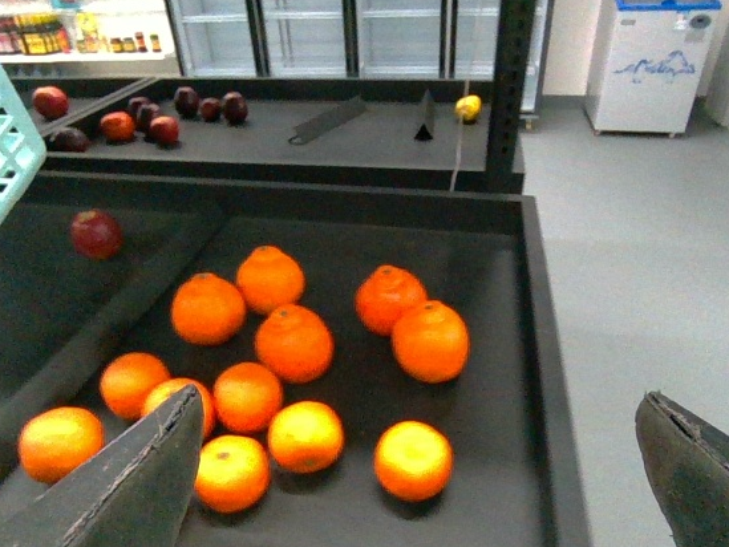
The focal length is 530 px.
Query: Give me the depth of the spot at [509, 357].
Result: 67.5 centimetres, roughly.
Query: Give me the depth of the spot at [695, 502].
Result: 8.1 centimetres, roughly.
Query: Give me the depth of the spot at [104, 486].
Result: 7.1 centimetres, roughly.
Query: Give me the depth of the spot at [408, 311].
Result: 66.2 centimetres, roughly.
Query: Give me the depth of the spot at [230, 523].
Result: 48.8 centimetres, roughly.
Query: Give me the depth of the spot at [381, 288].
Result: 68.6 centimetres, roughly.
